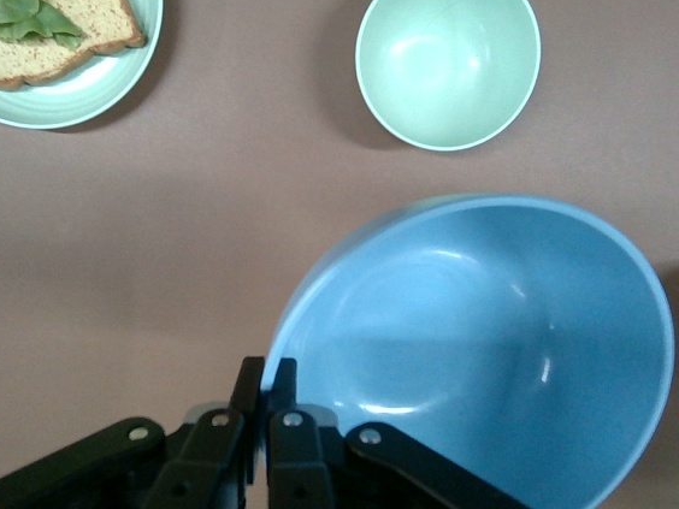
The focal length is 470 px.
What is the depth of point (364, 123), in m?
0.40
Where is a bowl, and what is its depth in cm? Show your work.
Position in the image: (447, 48)
Edge pixels: (355, 53), (539, 53)
Size in pixels = 539 - 355 = 184 px
Actual size ≈ 13.5 cm
Depth = focal length · actual size / size in pixels = 470 · 13.5 / 184 = 34.5 cm
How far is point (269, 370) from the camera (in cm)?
13.7
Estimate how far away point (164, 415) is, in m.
0.43
